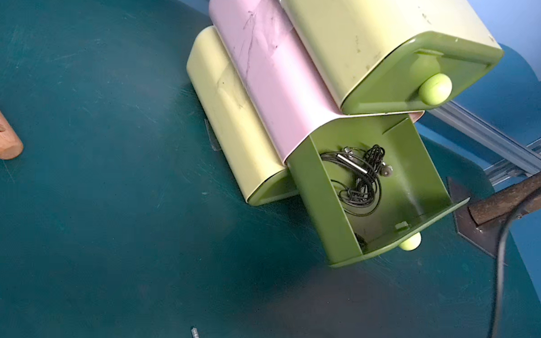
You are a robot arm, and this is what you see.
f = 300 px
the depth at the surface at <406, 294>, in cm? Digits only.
42.6

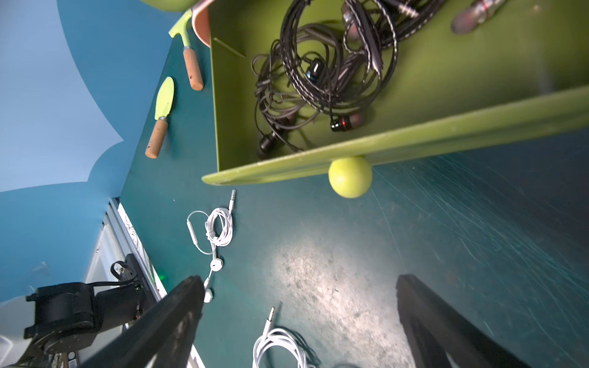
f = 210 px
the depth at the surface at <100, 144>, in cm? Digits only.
52.5

